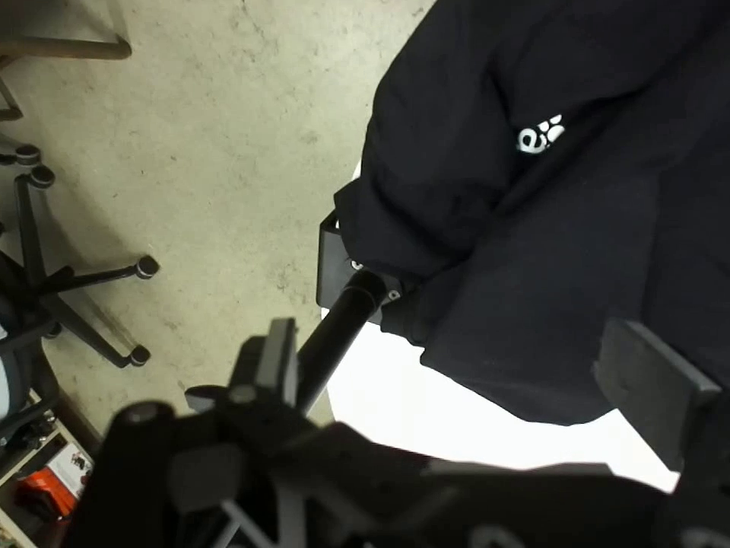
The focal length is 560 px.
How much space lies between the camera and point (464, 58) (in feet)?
0.919

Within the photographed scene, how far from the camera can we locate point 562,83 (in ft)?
0.830

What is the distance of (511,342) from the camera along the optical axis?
304 millimetres

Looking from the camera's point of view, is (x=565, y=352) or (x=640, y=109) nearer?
(x=640, y=109)

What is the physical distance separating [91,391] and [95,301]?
60.3 cm

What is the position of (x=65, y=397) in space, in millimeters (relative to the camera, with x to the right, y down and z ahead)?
(-1436, 592, 2609)

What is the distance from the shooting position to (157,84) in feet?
4.916

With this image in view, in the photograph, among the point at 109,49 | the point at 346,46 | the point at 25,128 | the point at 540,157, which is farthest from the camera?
the point at 25,128

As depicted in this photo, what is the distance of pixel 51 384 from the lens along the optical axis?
182.5 centimetres

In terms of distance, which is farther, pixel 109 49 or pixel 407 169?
pixel 109 49

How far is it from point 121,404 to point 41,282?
796mm

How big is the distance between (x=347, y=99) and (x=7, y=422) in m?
1.416

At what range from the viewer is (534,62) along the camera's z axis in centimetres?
25.7

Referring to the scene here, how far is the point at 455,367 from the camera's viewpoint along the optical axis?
0.332 m

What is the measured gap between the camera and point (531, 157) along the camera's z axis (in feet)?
0.946

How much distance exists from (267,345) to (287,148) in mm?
1362

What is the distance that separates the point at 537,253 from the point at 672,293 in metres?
0.068

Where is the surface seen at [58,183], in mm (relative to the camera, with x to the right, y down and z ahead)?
(-1046, -308, 1856)

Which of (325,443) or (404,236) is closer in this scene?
(325,443)

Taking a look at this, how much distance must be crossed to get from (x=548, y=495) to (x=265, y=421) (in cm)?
5.1

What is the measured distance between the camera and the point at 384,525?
0.077m

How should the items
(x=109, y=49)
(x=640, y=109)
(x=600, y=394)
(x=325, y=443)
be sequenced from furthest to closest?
(x=109, y=49) → (x=600, y=394) → (x=640, y=109) → (x=325, y=443)

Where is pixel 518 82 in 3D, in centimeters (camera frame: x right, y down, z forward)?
(7.2, -9.0, 26.5)
